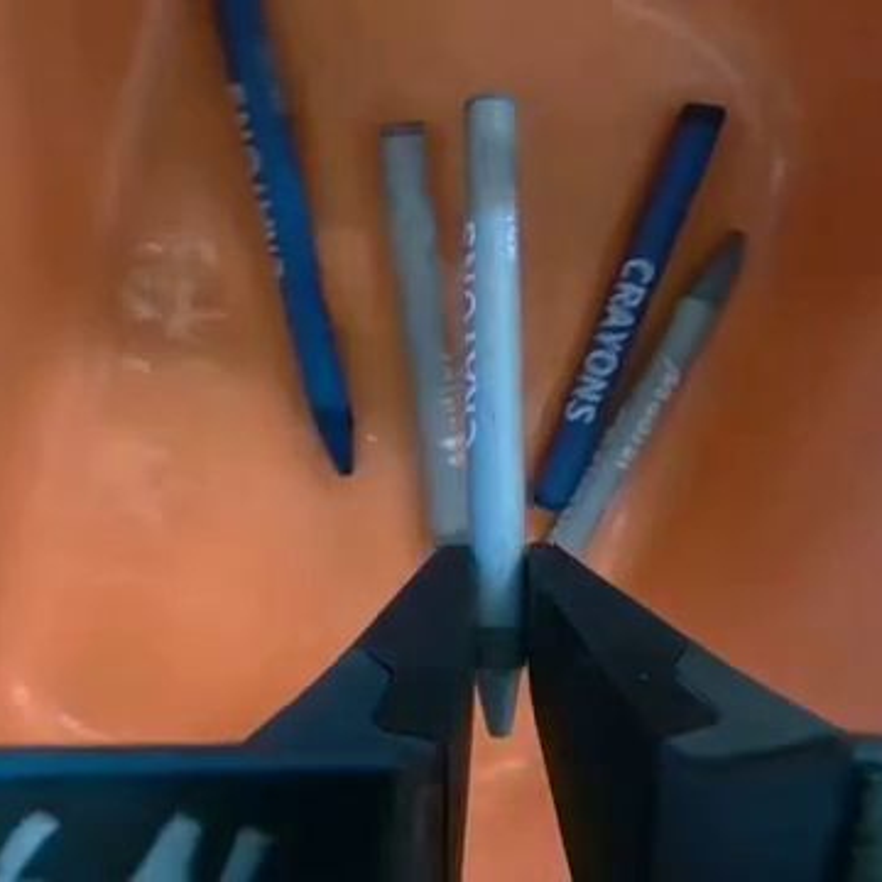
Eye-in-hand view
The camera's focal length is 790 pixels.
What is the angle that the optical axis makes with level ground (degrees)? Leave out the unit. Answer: 71
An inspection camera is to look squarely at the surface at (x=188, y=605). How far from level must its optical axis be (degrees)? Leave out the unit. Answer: 86
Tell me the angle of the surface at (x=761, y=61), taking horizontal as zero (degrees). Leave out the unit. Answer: 32
